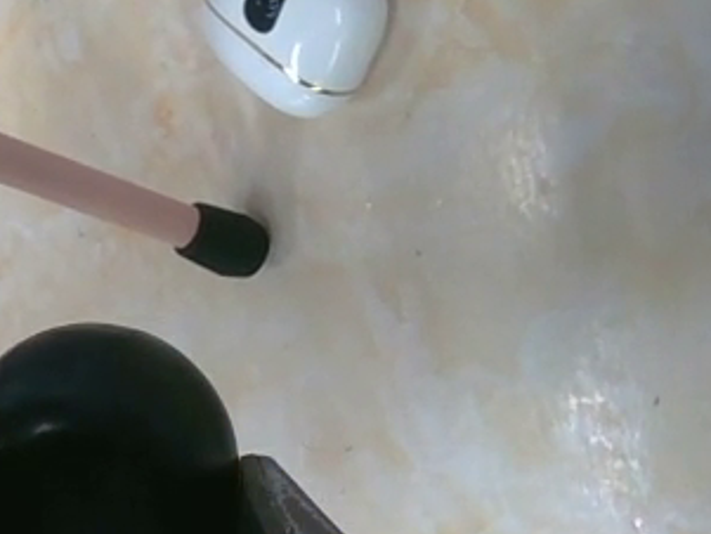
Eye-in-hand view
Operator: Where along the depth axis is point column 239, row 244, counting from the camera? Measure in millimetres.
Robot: 307 millimetres
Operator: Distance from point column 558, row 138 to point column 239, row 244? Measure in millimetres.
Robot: 99 millimetres
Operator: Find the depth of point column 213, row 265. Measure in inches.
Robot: 12.2 inches
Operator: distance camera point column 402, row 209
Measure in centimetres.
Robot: 28.6 centimetres
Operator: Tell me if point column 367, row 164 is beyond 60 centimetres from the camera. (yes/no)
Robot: No
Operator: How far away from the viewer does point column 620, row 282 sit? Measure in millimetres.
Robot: 252 millimetres
